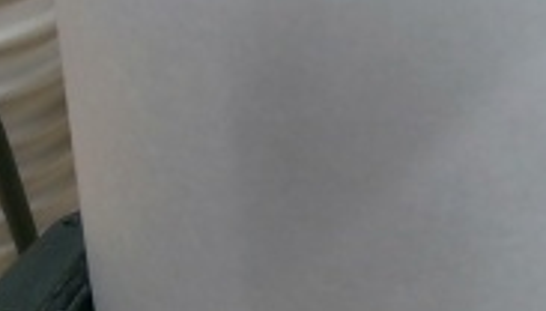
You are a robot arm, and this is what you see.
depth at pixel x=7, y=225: 7.1 in
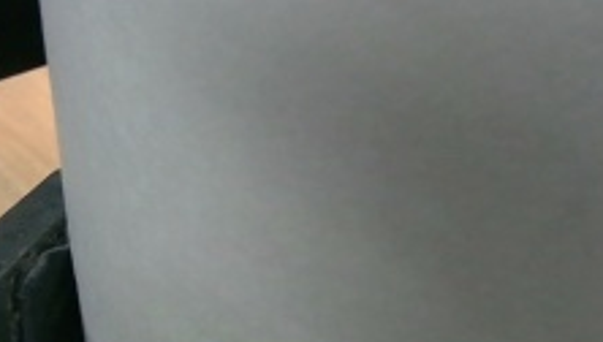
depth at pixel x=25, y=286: 2.6 in
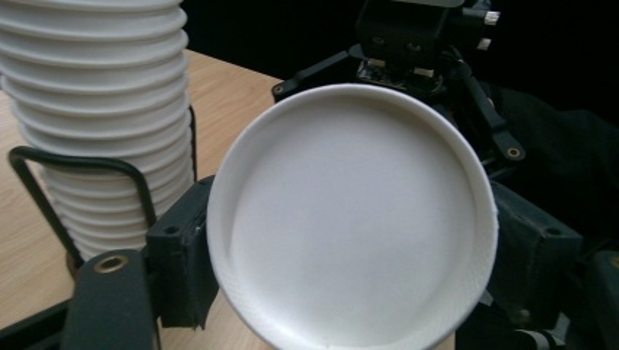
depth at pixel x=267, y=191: 3.0 in
